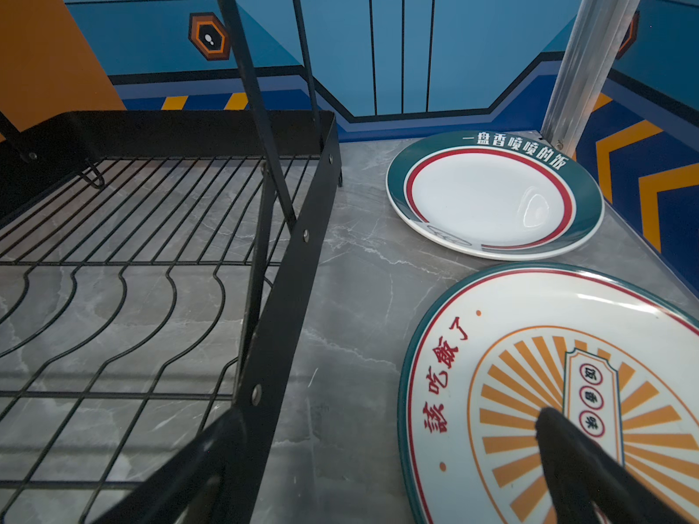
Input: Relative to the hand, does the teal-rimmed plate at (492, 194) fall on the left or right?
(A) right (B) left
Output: A
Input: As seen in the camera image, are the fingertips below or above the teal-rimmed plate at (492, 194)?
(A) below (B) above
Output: A
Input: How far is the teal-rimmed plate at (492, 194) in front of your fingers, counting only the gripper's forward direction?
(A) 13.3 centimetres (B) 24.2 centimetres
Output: B
